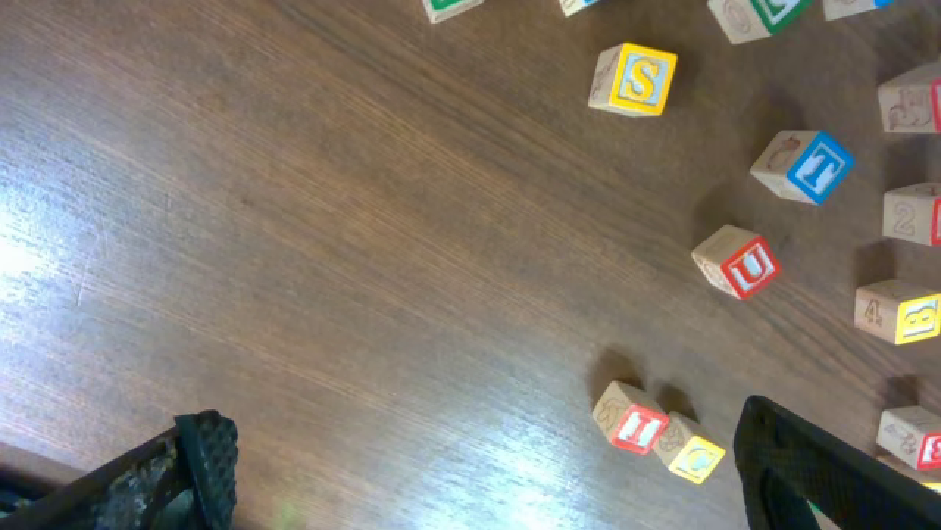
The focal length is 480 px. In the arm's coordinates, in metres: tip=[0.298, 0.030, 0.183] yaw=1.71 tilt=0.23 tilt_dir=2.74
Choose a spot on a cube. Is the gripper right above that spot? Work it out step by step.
Cube: pixel (802, 167)
Spot straight below the gripper: (431, 238)
Offset right in the image ≈ 0.205 m
Offset up in the image ≈ 0.043 m
Image right, in the arm's axes = (cos(yaw), sin(yaw)) = (cos(1.71), sin(1.71)) = (-0.139, 0.990)
Image up, in the arm's axes = (-sin(yaw), cos(yaw)) = (-0.990, -0.139)
Move = offset right × image right + offset up × image up = 0.205 × (-0.139, 0.990) + 0.043 × (-0.990, -0.139) = (-0.071, 0.197) m
New position = tip + move = (0.298, 0.030) + (-0.071, 0.197) = (0.227, 0.227) m
Distance to move = √((-0.071)² + 0.197²) = 0.209 m
Lined up (within 0.02 m)? 0.209 ≥ 0.02, so no
